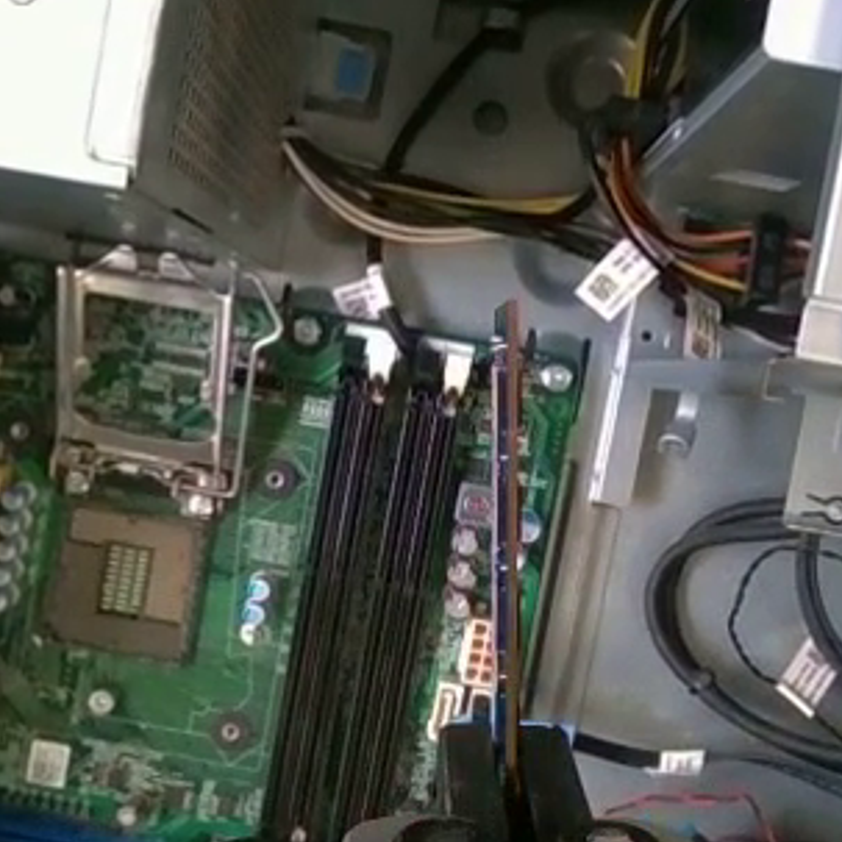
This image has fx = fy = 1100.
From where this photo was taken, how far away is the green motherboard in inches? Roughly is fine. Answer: 12
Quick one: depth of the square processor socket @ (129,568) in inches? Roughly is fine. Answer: 12
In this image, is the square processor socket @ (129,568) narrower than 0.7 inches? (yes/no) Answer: No.
